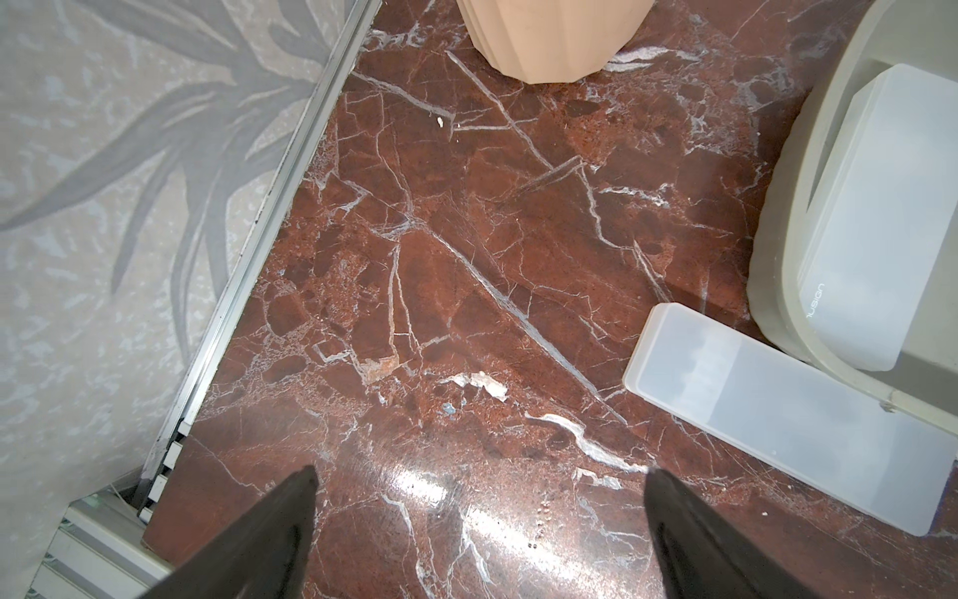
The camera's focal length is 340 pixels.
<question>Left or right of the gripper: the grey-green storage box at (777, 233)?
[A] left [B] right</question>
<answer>B</answer>
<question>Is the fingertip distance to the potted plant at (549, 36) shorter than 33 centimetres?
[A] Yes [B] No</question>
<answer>A</answer>
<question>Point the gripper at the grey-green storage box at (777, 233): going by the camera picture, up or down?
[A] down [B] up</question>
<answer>B</answer>
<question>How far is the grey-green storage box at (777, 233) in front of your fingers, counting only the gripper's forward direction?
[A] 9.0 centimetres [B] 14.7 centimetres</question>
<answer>B</answer>
